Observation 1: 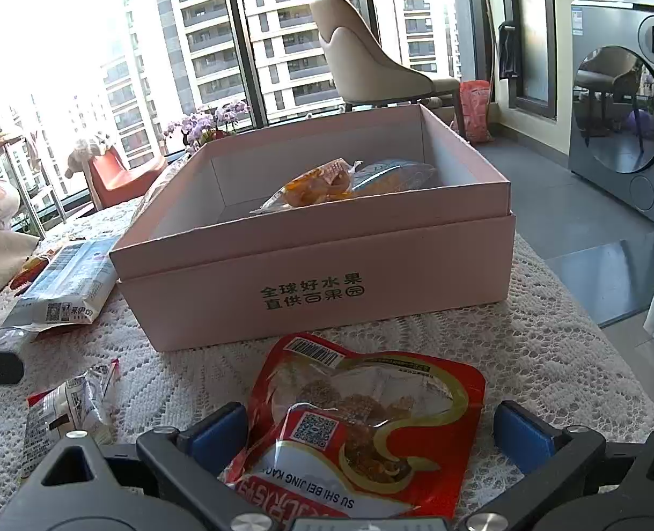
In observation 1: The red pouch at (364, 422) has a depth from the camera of 121 mm.
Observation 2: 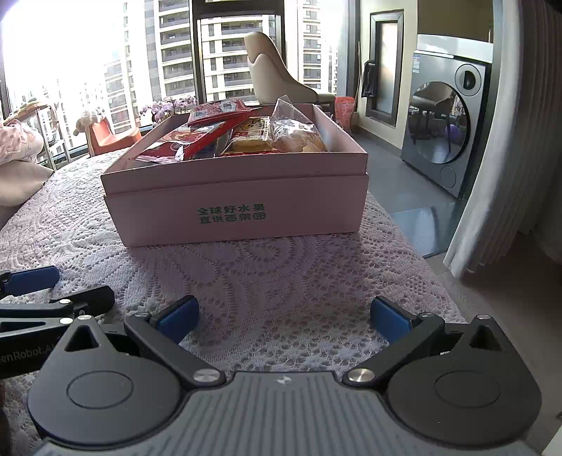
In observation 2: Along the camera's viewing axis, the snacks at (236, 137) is 209 mm out.
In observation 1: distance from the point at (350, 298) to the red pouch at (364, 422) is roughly 80 mm
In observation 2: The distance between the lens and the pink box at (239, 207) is 181 mm.
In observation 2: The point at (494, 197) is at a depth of 599 mm.
